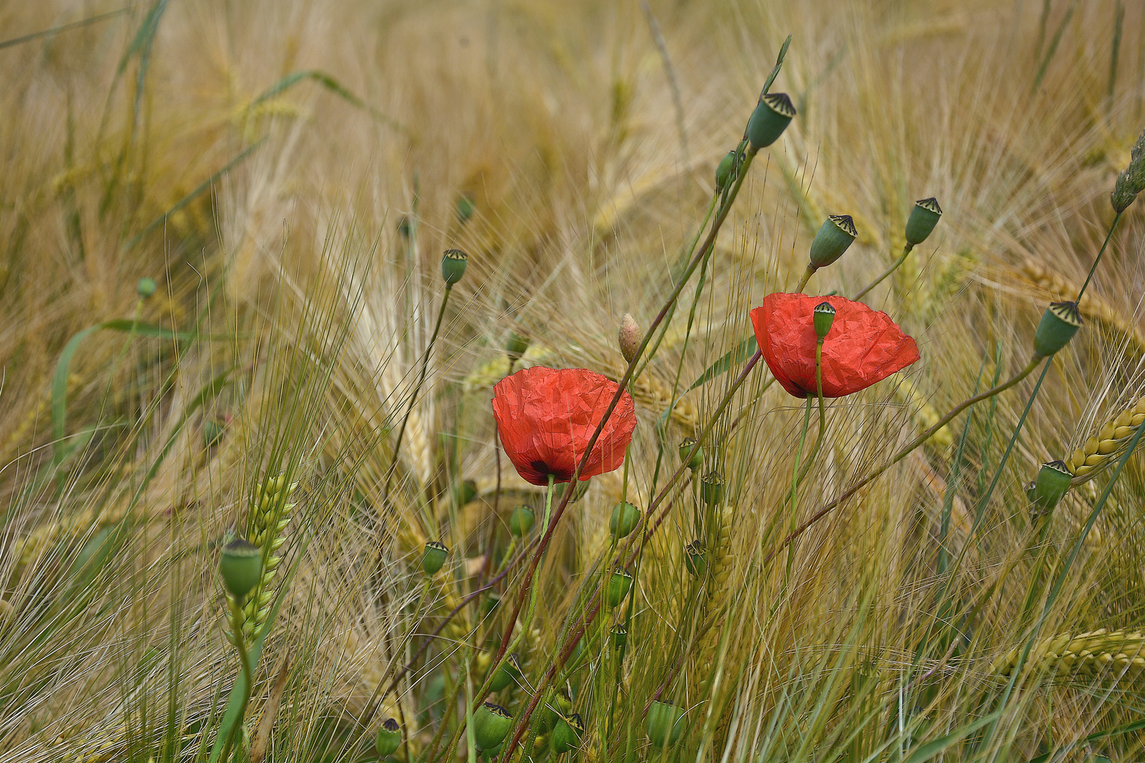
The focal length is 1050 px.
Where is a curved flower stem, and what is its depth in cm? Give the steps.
Pixel: (906, 451)
Opposite edges: (764, 558), (1039, 355)
Size in the image = √((1039 - 764)² + (558 - 355)²) = 342 px
Real size ≈ 12.5 cm
Distance from the camera = focal length · real size / size in the image = 1050 · 12.5 / 342 = 38.4 cm
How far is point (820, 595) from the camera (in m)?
0.438
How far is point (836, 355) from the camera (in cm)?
38.8
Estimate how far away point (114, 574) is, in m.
0.465
